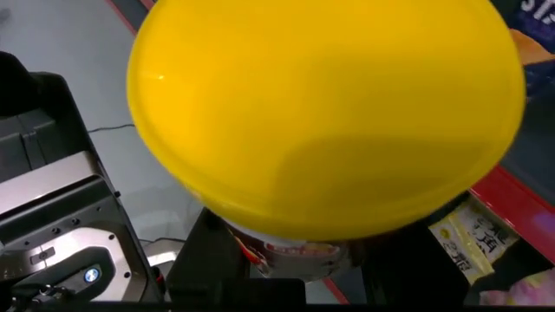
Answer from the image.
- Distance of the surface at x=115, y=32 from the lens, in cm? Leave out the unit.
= 182.2
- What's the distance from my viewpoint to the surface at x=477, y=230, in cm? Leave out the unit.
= 65.1
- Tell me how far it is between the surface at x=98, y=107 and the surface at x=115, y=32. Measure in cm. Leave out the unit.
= 64.8
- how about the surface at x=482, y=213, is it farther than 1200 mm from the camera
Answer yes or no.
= no
